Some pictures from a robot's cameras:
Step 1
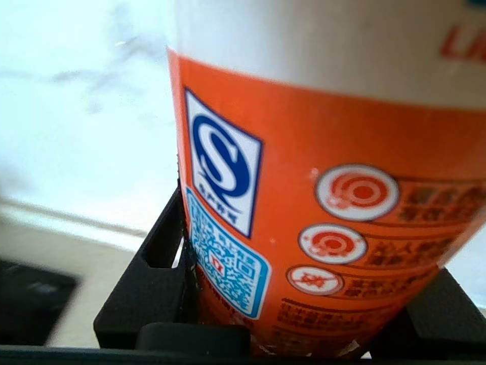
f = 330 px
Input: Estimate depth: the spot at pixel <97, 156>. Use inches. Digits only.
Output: 13.2
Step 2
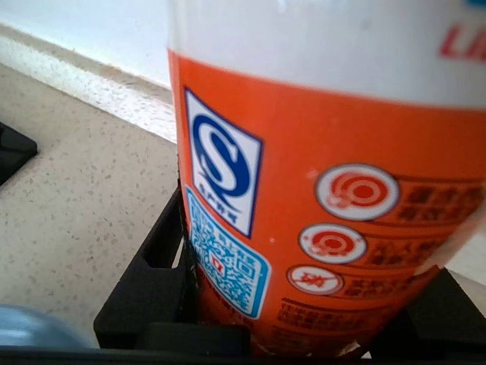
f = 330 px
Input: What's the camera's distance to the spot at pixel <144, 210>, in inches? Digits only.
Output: 8.8
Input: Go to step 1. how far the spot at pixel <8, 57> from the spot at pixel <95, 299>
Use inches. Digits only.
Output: 11.8
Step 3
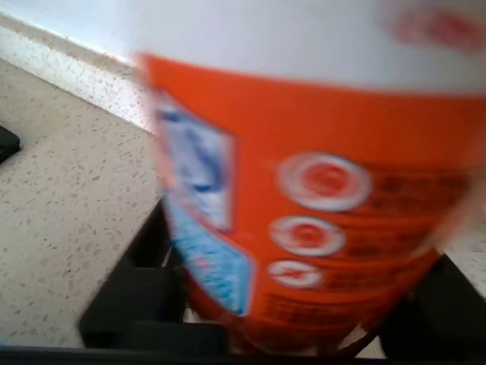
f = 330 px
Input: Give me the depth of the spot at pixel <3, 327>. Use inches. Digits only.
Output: 6.1
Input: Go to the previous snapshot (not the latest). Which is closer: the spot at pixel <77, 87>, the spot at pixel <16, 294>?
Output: spot at pixel <16, 294>
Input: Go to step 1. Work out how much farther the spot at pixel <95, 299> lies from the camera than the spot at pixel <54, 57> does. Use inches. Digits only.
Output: 6.9
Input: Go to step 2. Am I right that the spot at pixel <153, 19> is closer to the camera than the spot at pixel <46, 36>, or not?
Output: Yes.
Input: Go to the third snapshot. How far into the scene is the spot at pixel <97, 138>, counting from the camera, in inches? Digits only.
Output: 9.3
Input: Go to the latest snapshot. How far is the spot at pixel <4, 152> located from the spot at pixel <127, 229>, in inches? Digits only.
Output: 4.4
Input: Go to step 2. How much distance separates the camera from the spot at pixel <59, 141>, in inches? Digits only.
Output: 10.4
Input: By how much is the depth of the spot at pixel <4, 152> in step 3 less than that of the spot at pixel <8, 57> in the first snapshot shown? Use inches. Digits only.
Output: 1.3
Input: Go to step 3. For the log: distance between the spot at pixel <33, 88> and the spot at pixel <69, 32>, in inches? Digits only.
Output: 2.8
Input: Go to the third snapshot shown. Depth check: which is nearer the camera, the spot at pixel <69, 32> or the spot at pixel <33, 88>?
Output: spot at pixel <69, 32>
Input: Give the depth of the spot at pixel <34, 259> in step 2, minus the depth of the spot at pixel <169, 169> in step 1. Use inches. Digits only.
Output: -4.8
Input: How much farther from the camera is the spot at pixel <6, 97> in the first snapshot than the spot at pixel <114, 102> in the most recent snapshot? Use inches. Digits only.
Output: 2.2
